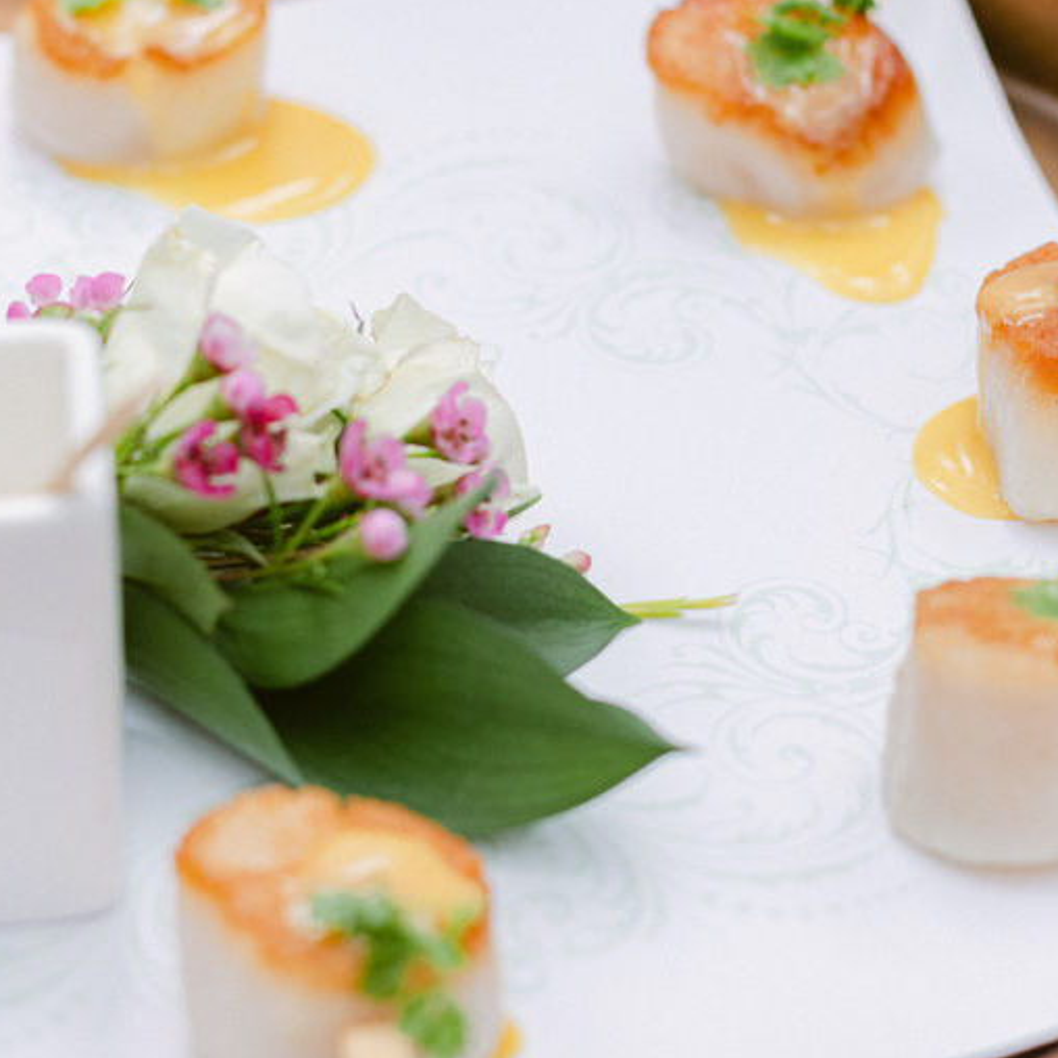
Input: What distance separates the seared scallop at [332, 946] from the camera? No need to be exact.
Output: 43 cm, roughly.
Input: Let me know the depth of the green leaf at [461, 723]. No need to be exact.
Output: I'd say 48 cm.
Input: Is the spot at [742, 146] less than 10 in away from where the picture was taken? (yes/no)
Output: no
